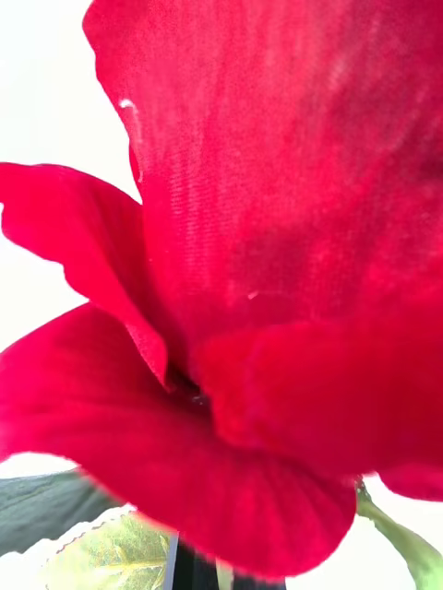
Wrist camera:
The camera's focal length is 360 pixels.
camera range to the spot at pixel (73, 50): 22.4 cm
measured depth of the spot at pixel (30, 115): 22.5 cm
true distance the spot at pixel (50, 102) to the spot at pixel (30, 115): 1.5 cm
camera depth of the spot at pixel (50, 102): 22.6 cm
